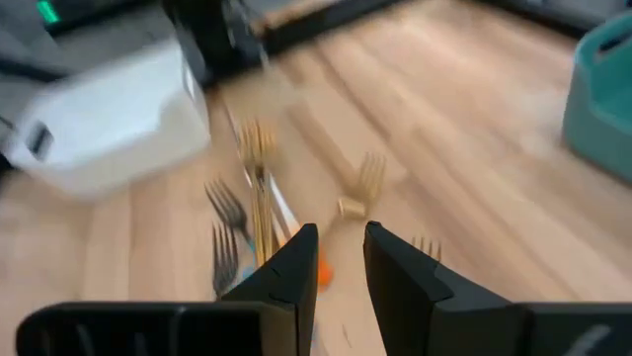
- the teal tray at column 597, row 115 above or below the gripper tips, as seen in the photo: above
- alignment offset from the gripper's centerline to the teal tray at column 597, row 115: right 0.187 metres, then up 0.020 metres
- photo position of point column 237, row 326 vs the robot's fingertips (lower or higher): lower
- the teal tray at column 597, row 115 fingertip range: 0.227 metres
